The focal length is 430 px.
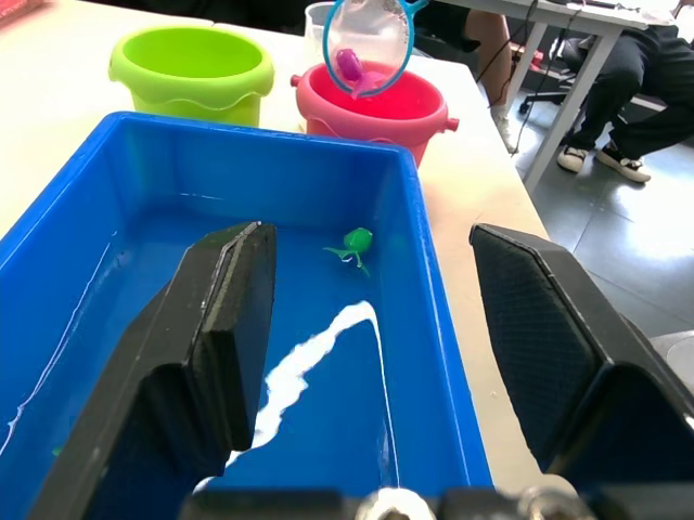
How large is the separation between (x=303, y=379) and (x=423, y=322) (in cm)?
7.1

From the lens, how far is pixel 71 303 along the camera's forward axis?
0.213 metres

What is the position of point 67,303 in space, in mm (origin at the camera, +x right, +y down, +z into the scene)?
(-138, 23, 209)

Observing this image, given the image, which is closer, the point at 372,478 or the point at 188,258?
the point at 188,258

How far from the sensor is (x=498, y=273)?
0.083m

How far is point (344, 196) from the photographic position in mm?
288

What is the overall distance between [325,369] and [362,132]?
0.157 meters

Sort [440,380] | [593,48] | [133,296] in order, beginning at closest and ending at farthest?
[440,380]
[133,296]
[593,48]

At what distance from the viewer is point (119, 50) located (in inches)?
11.53

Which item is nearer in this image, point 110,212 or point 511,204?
point 110,212

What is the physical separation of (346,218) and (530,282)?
0.757 feet

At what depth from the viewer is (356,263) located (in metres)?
0.283

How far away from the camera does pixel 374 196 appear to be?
0.941 ft

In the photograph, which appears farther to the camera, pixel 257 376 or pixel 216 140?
pixel 216 140

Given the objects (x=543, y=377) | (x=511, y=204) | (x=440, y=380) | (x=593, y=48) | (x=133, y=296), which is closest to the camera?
(x=543, y=377)

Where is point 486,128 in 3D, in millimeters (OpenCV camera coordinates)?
(176, -161, 531)

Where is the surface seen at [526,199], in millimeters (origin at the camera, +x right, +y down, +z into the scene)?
(176, -56, 415)

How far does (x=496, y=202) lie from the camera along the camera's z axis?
40.7 centimetres

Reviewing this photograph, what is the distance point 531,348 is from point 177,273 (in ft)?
0.190

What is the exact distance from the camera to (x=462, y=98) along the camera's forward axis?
23.66 inches

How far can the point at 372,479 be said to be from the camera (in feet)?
0.609

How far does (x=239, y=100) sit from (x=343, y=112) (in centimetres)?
8.4

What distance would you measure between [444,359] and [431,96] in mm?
240
